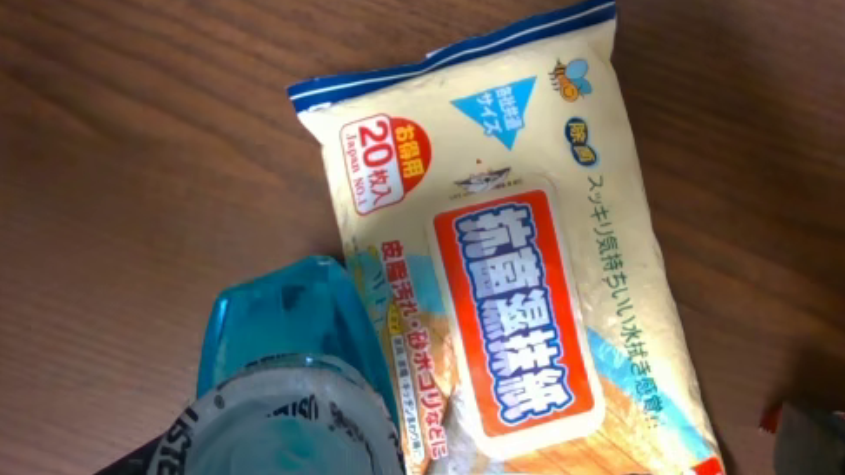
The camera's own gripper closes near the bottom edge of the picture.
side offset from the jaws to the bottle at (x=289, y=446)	left: 2.4 cm
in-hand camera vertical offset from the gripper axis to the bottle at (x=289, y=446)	up: 1.8 cm
